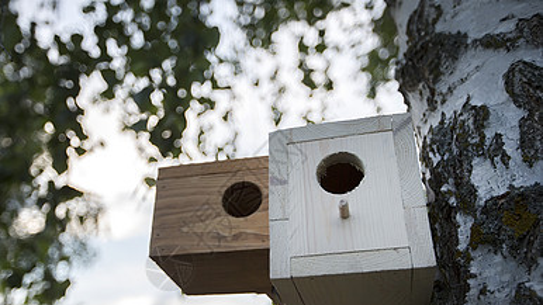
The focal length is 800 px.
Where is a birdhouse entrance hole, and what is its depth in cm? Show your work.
Position in the image: (339, 173)
Opposite edges: (317, 179), (362, 166)
Apparent size = √((362 - 317)² + (179 - 166)²) = 47 px
Actual size ≈ 5.3 cm
Distance = focal length · actual size / apparent size = 800 · 5.3 / 47 = 90.2 cm
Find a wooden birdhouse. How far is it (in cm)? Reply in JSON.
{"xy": [350, 226], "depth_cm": 73.7}
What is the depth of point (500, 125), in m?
0.687
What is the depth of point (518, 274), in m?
0.632
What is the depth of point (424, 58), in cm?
79.0
